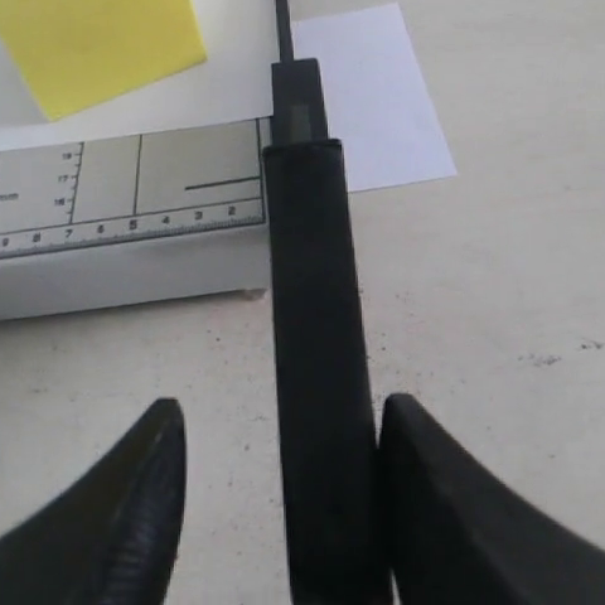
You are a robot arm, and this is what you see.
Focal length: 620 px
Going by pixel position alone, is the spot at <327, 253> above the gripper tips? yes
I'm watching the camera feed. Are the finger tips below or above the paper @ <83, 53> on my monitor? below
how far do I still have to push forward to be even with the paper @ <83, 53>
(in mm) 112 millimeters
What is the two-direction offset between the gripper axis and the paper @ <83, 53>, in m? left 0.062 meters, up 0.069 meters
